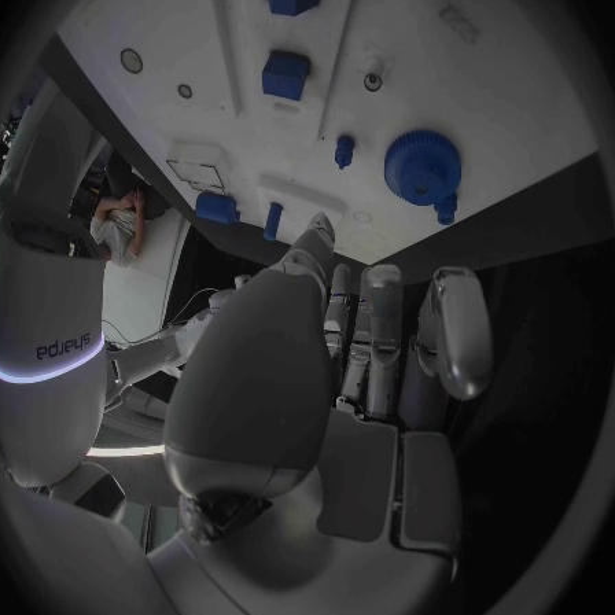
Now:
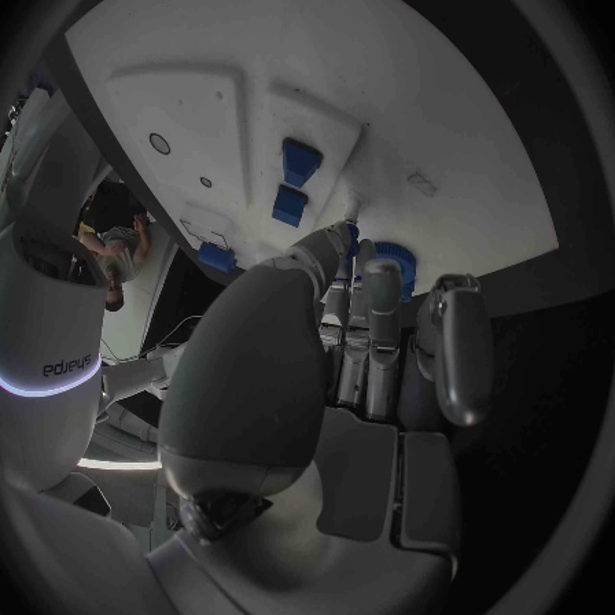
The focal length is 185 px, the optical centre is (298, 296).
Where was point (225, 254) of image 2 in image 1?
[225, 202]
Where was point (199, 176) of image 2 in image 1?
[177, 85]
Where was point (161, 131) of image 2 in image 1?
[131, 42]
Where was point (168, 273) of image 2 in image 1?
[181, 254]
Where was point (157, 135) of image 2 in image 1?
[127, 50]
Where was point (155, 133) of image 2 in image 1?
[126, 49]
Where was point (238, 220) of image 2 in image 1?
[231, 143]
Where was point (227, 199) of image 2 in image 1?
[211, 108]
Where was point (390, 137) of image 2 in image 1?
out of view
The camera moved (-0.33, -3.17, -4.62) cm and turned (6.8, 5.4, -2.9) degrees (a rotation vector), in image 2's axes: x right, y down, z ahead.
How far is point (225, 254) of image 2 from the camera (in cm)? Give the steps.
In image 1: (225, 202)
Lens distortion: too large to triangulate
Depth ≈ 28.5 cm
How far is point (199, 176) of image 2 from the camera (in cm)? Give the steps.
In image 1: (177, 85)
Lens distortion: too large to triangulate
Depth ≈ 13.2 cm
